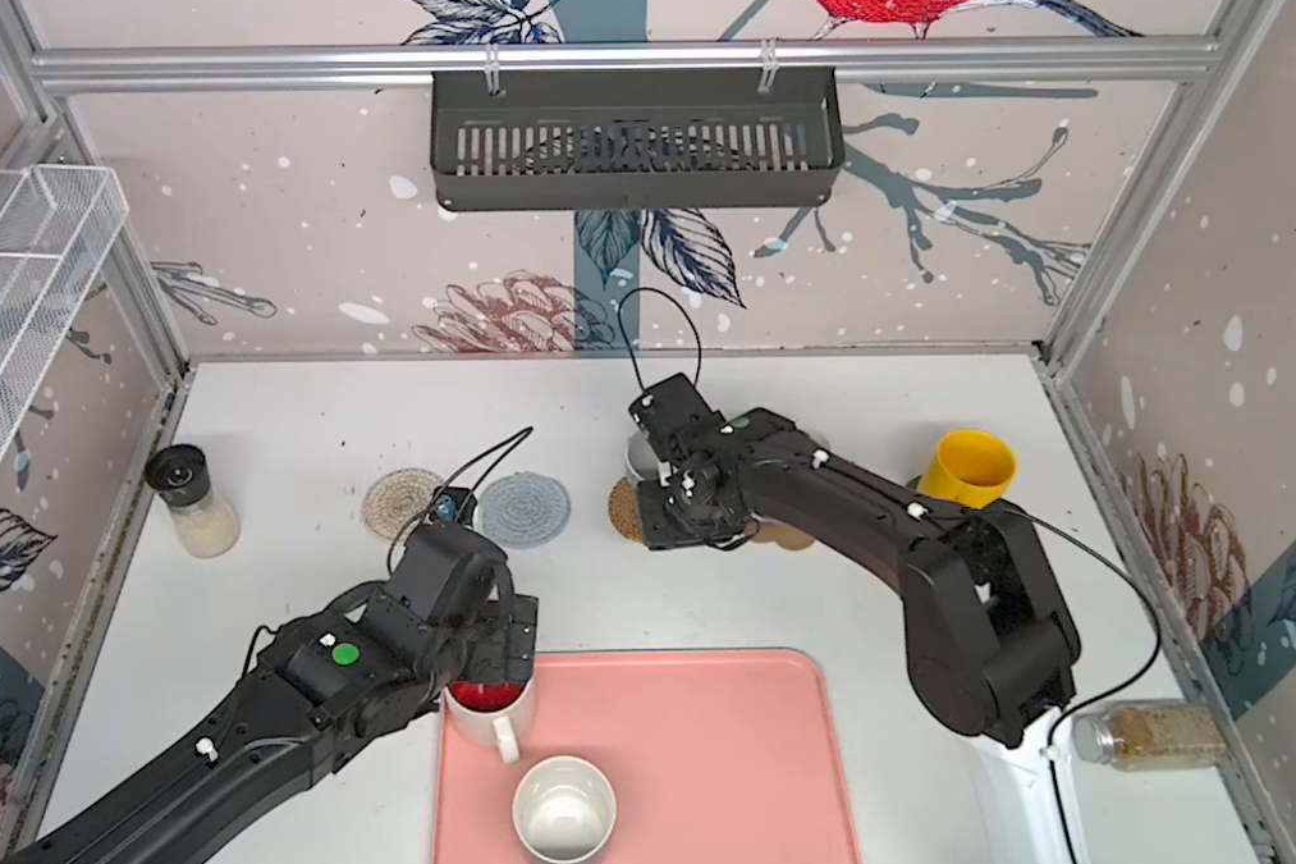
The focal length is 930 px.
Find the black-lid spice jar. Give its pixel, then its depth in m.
(178, 475), 0.974 m
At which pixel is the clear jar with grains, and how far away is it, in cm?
(1162, 735), 85.0 cm
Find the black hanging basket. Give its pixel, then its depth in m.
(630, 142), 1.073 m
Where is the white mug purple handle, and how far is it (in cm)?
(563, 812), 84.6 cm
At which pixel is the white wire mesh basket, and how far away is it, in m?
(59, 222), 0.938 m
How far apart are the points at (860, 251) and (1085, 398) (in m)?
0.38
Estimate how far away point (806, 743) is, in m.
0.90
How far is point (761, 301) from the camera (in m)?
1.23
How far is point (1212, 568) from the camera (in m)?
0.98
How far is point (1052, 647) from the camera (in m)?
0.59
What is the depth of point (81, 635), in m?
1.04
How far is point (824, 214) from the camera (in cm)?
112.7
